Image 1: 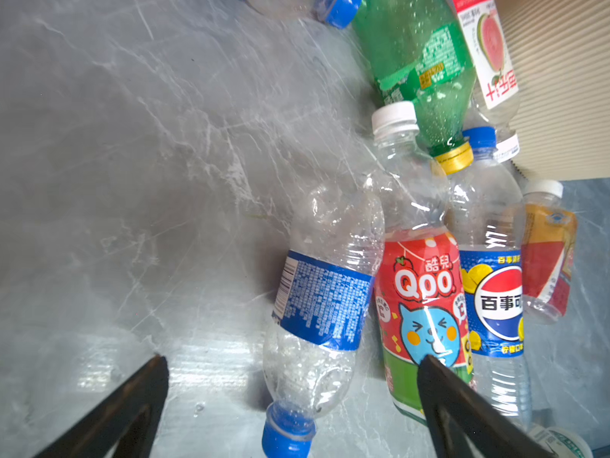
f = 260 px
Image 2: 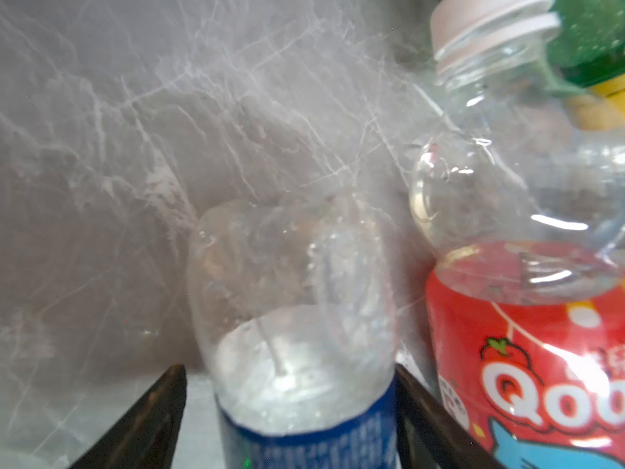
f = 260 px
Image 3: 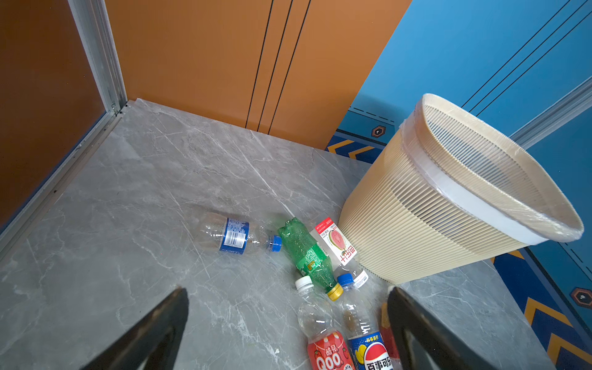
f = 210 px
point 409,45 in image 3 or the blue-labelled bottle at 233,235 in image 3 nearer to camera The blue-labelled bottle at 233,235 in image 3 is the nearer one.
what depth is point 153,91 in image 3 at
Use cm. That's 55.5cm.
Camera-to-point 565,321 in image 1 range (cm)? I'd say 36.1cm.
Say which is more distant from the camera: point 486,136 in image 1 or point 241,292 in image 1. Point 486,136 in image 1 is deeper.
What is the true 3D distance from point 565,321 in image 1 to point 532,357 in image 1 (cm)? Somewhere around 8.4cm.
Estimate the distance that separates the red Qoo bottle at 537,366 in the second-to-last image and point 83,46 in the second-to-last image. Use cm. That's roughly 17.2cm.
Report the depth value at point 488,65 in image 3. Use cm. Its depth is about 53.4cm.
